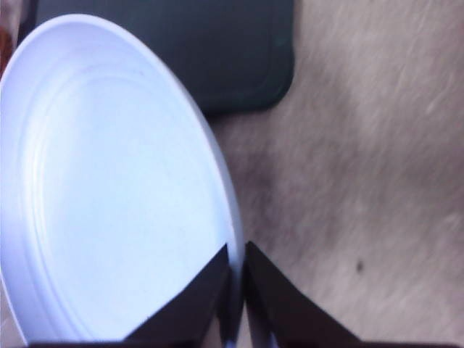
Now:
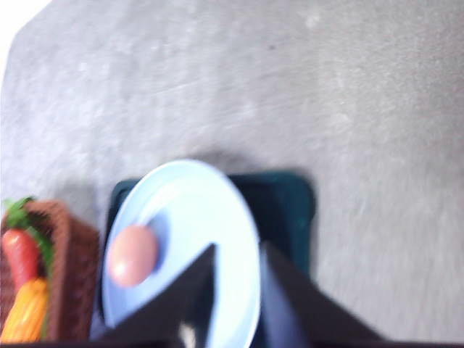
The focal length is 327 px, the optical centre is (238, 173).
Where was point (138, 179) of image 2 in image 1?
out of view
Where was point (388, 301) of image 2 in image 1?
out of view
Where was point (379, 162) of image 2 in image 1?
out of view
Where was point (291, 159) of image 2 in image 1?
out of view
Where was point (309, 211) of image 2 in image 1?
out of view
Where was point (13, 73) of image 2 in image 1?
out of view
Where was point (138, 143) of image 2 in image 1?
out of view
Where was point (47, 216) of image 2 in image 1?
out of view
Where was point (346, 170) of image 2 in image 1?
out of view
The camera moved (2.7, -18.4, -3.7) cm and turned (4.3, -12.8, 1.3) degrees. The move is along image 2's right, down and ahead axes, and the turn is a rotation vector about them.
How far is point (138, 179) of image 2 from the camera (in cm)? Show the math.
Same point in image 1: out of view, so can't triangulate
Estimated depth ≈ 38.0 cm
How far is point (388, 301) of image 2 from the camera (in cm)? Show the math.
Same point in image 1: out of view, so can't triangulate
Estimated depth ≈ 20.4 cm
